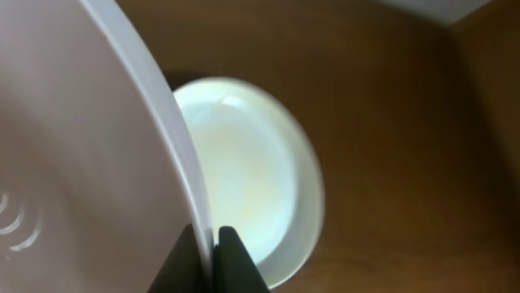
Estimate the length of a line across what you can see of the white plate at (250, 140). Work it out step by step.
True size ≈ 18.1 cm
Edges: (232, 79), (288, 277)
Apparent size = √((288 - 232)² + (277 - 79)²) = 206 px
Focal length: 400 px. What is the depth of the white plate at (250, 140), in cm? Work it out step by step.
Distance = focal length · true size / apparent size = 400 · 18.1 / 206 = 35.1 cm
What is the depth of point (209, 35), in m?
0.43
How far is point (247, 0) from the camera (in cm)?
49.2
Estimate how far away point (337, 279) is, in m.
0.38
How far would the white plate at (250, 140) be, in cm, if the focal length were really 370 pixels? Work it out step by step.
Distance = focal length · true size / apparent size = 370 · 18.1 / 206 = 32.5 cm
